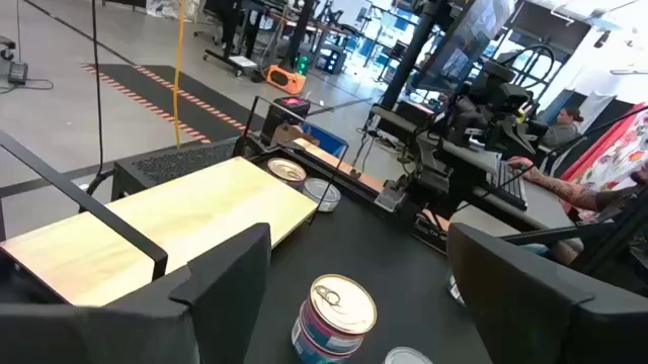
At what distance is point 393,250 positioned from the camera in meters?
0.69

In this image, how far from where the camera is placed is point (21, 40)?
2.65m

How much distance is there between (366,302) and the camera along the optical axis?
41.0 centimetres

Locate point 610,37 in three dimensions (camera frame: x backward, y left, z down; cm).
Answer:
(-399.6, -349.1, -181.3)

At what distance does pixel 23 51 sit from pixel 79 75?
1.483 ft

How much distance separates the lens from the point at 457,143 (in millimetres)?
619

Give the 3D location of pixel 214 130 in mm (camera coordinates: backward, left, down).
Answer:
(-2643, 906, -437)

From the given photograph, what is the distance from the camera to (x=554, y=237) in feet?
2.18

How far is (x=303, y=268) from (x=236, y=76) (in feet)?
13.28

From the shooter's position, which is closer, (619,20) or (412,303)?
(412,303)

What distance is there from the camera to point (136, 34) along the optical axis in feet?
12.96

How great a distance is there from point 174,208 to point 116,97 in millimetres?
2530

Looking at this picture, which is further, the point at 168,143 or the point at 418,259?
the point at 168,143

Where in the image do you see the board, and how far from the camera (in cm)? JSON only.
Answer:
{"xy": [182, 217], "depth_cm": 46.1}

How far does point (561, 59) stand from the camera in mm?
4316

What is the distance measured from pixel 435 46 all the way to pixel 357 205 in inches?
24.53

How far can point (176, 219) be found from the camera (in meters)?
0.46

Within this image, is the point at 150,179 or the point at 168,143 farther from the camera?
the point at 168,143

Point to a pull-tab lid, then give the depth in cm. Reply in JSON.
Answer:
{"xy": [335, 315], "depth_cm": 37.2}
